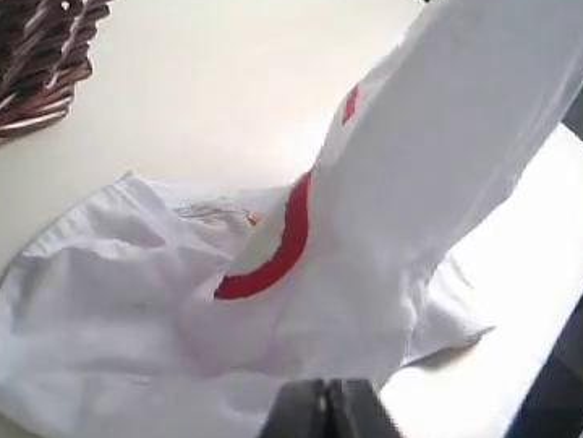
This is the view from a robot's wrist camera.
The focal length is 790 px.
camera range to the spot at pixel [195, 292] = 42.3 cm
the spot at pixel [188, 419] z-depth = 36.6 cm
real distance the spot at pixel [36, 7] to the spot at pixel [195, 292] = 16.0 cm
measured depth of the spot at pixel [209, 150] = 54.5 cm
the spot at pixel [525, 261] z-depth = 64.7 cm
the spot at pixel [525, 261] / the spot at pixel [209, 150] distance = 27.9 cm
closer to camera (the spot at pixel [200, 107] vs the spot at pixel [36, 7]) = The spot at pixel [36, 7]
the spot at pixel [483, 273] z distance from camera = 60.8 cm
